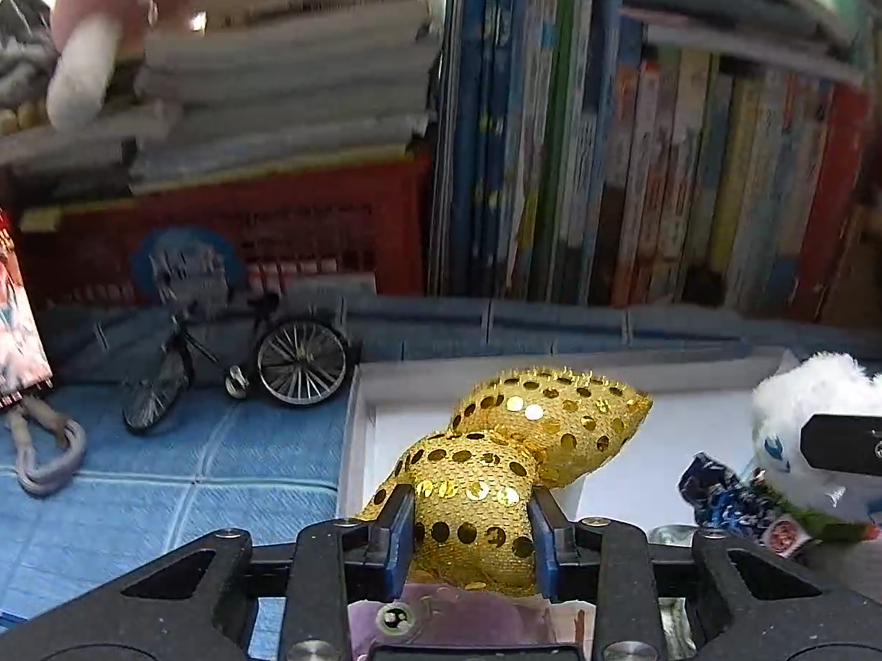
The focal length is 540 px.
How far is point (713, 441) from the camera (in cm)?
31.2
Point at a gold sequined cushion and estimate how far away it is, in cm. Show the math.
Pixel: (572, 419)
Endpoints: (494, 378), (615, 453)
Size in the image = √((615 − 494)² + (453 − 378)²) = 142 px
Physical size ≈ 5.0 cm
Depth = focal length × physical size ÷ size in the image = 540 × 5.0 ÷ 142 = 19.0 cm
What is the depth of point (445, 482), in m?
0.142
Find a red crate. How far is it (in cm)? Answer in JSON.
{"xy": [335, 220], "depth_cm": 35.3}
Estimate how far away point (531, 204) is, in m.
0.386
